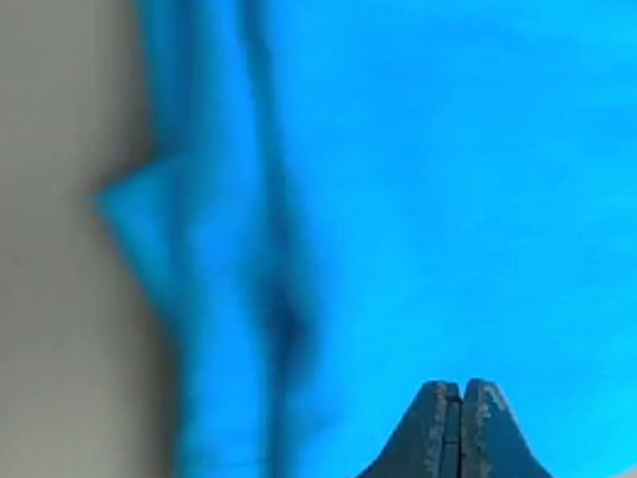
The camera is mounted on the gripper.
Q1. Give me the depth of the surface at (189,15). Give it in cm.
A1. 16.0 centimeters.

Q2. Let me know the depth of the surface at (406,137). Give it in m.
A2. 0.180 meters.

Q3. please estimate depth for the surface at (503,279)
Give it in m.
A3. 0.202 meters.

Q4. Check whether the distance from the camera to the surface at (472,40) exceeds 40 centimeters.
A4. No.

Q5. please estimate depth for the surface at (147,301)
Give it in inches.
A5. 7.2 inches.

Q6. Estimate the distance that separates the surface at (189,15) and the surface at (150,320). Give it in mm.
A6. 58 millimeters.

